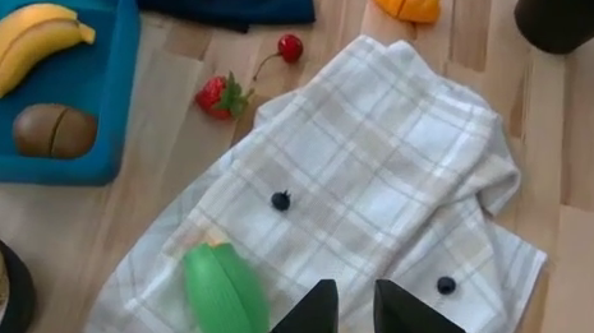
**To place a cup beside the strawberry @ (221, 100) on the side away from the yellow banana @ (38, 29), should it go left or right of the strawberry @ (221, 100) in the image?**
right

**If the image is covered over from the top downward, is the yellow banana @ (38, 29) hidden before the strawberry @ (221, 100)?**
yes

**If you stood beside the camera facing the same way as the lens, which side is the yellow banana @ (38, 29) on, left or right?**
left

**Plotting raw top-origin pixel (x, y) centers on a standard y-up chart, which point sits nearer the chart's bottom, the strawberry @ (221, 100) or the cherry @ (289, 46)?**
the cherry

